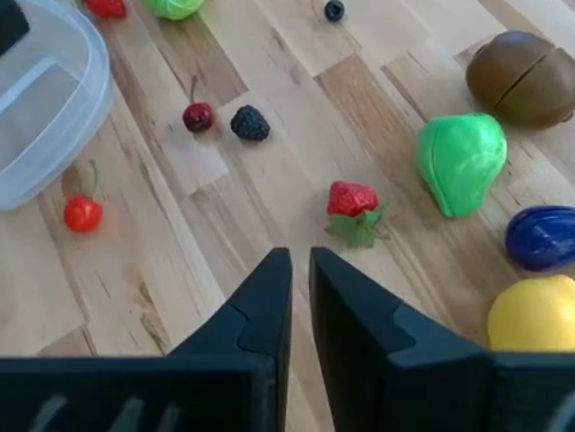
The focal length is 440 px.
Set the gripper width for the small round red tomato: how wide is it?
0.026 metres.
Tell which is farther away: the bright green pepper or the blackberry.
The blackberry.
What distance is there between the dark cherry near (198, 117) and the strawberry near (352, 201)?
0.127 metres.
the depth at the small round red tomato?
0.303 metres.
